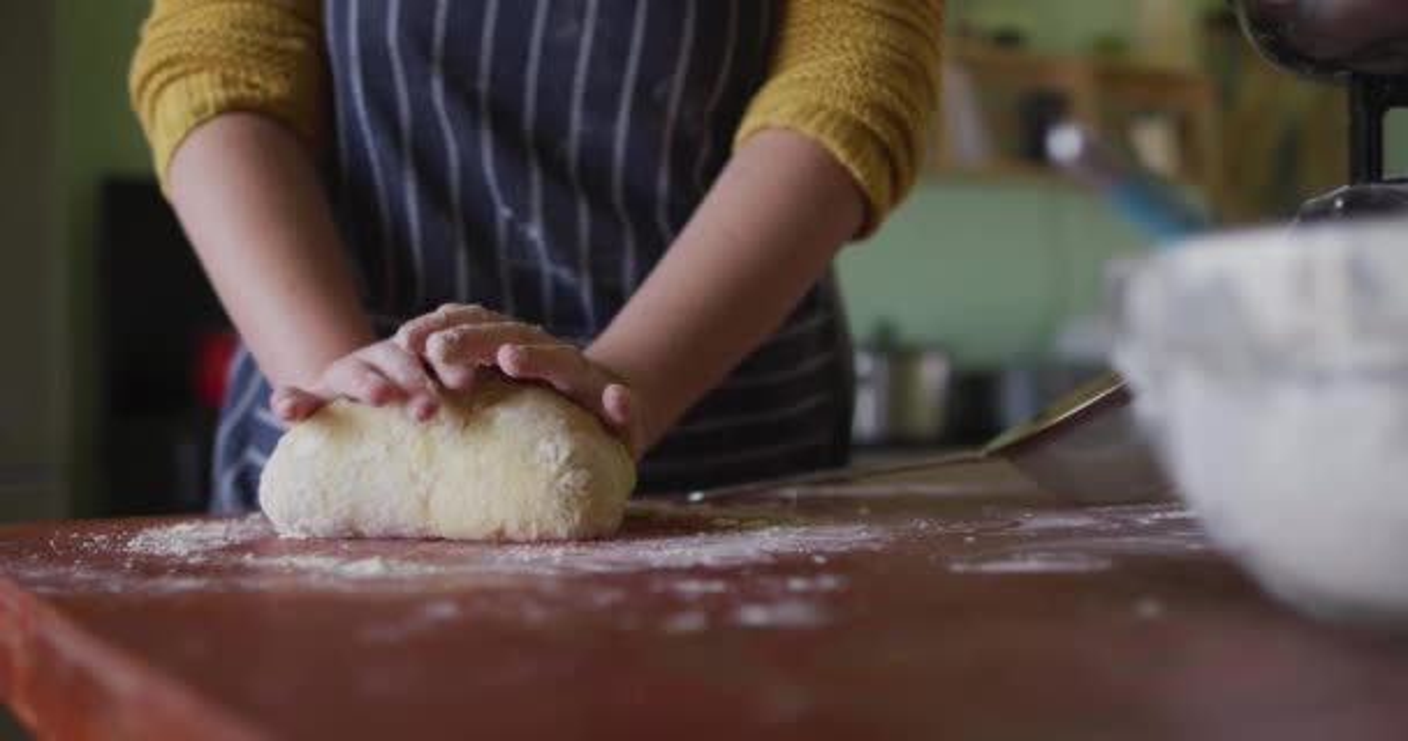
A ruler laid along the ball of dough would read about 0.22 m.
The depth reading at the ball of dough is 1.41 m.
